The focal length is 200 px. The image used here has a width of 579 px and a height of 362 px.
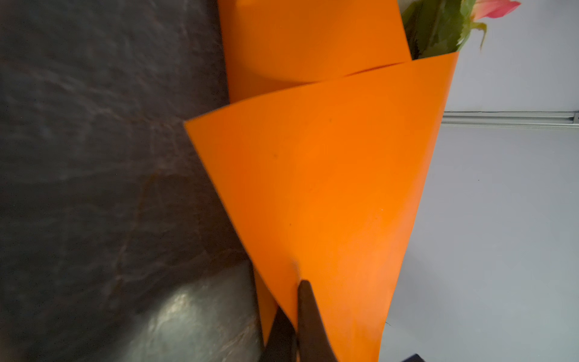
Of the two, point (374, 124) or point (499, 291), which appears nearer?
point (374, 124)

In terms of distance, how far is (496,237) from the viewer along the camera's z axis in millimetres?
609

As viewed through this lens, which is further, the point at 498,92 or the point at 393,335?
the point at 393,335

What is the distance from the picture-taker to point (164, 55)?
60 mm

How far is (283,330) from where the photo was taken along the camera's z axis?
6.5cm

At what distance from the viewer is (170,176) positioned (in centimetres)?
6.8

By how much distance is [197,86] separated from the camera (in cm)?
6.8

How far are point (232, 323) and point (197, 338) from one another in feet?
0.064

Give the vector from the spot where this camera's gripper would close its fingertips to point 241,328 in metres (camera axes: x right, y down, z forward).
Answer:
(-0.027, 0.025, 0.015)

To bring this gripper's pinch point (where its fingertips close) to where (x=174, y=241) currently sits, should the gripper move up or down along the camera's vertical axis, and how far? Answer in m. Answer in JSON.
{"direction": "up", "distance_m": 0.030}

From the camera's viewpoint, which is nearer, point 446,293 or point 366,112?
point 366,112

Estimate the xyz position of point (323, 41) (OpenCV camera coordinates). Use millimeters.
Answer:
(12, -48, 76)

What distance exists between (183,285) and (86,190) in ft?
0.150

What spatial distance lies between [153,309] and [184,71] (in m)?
0.076

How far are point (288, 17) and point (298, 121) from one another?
3.2 cm

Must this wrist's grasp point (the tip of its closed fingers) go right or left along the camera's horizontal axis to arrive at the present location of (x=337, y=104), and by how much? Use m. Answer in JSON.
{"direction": "right", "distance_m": 0.020}

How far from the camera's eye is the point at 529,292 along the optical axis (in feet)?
1.854

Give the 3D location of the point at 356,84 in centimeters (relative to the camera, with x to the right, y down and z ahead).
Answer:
(2.9, -4.0, 9.2)

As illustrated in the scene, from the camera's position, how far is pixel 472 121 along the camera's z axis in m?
0.651

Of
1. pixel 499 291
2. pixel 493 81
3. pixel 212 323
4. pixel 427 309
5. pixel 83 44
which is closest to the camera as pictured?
pixel 83 44

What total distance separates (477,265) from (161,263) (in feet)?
2.827

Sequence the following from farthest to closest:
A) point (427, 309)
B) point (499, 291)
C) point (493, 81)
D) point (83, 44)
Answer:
point (427, 309), point (499, 291), point (493, 81), point (83, 44)

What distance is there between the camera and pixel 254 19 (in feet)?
0.219

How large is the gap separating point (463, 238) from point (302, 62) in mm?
821

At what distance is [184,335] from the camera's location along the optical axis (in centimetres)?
8.2

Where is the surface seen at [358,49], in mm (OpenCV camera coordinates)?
(29, -53, 89)

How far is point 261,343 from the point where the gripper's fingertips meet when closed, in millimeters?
59
